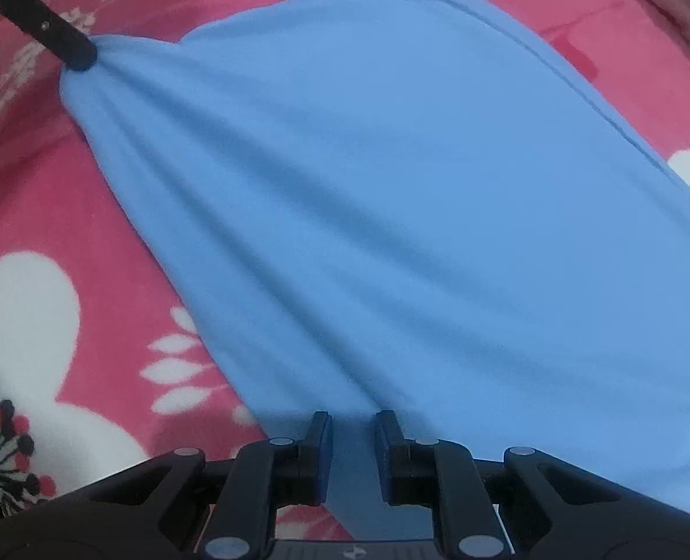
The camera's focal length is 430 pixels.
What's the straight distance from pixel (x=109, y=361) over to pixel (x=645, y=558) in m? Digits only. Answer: 0.194
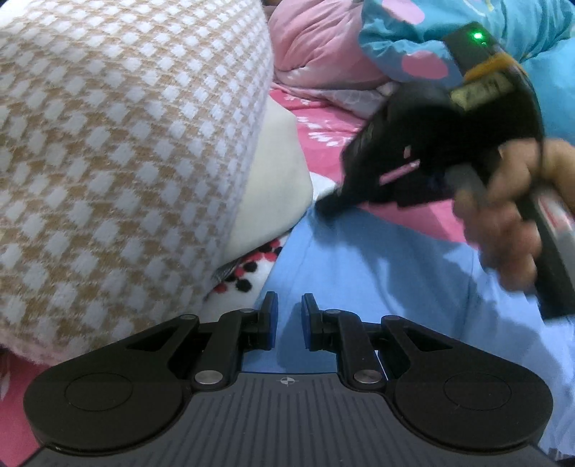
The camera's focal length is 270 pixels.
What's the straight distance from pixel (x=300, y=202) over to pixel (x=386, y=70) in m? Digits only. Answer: 0.242
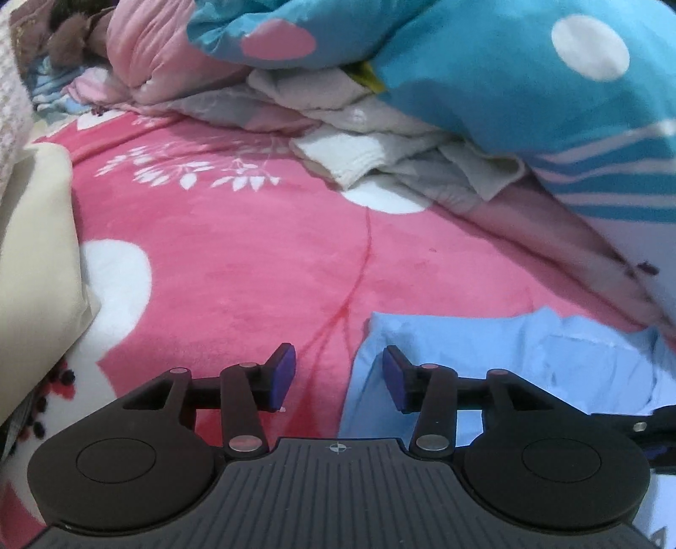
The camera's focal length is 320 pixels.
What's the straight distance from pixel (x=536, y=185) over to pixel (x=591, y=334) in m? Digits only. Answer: 0.124
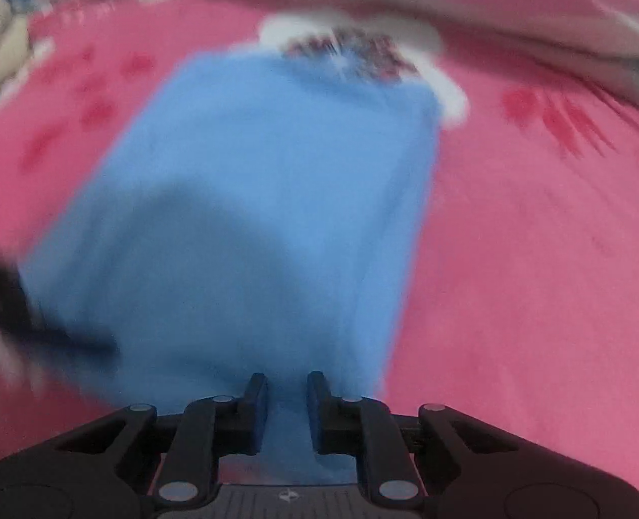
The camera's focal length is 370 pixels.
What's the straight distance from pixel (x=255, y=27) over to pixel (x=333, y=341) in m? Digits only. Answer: 0.363
